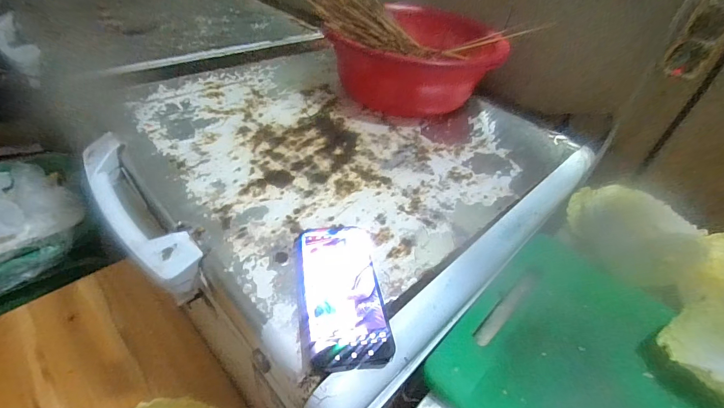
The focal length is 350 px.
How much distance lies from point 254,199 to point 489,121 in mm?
476

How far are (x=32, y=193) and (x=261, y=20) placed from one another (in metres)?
0.77

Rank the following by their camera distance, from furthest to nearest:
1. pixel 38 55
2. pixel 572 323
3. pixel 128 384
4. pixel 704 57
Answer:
pixel 38 55, pixel 128 384, pixel 704 57, pixel 572 323

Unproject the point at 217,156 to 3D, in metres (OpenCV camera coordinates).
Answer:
(-0.217, -0.072, 0.517)

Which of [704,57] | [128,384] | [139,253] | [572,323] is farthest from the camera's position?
[128,384]

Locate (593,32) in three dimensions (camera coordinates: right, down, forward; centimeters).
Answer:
(40.8, -30.2, 62.9)

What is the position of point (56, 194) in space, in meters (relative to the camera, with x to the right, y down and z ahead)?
(-0.825, -0.027, 0.924)

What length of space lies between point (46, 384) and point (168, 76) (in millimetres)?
592

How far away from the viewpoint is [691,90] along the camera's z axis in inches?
21.82

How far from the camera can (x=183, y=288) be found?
406mm

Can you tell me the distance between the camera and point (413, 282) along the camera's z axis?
1.294ft

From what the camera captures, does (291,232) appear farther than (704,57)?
No

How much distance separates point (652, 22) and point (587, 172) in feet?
0.79

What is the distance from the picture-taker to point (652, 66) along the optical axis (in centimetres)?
57.1

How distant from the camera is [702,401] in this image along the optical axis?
38.7cm

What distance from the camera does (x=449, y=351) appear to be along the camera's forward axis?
407mm

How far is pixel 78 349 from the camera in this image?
25.51 inches

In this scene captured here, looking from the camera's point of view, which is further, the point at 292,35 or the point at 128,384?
the point at 292,35

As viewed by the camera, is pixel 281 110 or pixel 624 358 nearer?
pixel 624 358

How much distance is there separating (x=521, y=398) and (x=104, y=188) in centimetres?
58.5

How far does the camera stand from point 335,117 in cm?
63.8

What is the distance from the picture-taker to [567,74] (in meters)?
0.69

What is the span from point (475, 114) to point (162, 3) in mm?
959
